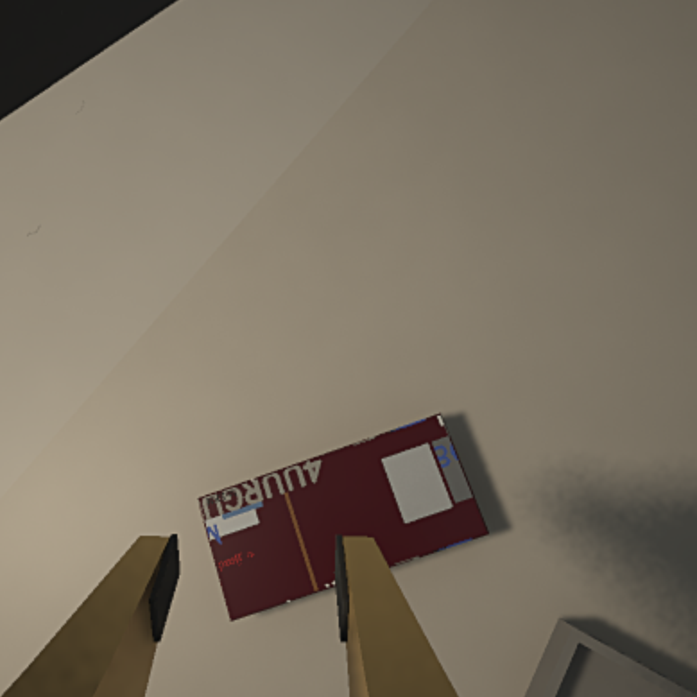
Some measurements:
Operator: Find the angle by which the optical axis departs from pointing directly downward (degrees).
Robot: 15 deg
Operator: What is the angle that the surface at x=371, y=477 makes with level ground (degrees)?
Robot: 0 deg
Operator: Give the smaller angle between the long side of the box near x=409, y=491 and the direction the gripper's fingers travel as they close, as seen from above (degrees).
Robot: 19 deg
